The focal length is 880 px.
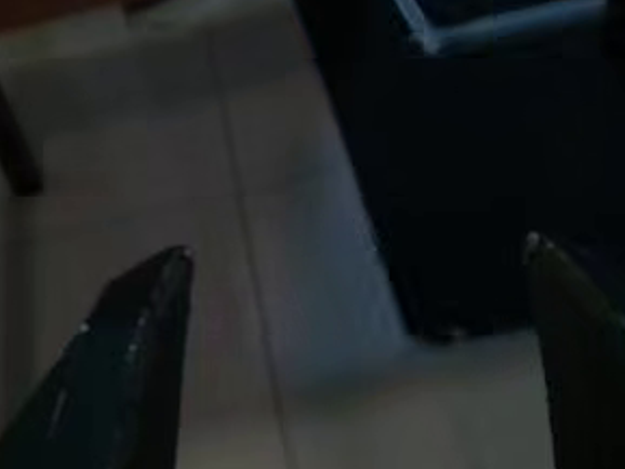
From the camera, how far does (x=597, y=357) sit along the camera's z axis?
0.09 meters

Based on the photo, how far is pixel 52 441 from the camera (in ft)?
0.24

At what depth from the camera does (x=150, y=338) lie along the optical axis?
88 millimetres

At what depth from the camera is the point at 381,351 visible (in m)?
1.10

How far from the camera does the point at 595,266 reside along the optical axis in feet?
0.31

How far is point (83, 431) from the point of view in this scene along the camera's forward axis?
7.6cm

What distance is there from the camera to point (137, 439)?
0.259ft

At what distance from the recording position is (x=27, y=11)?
0.51 m

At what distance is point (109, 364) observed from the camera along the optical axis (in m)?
0.08
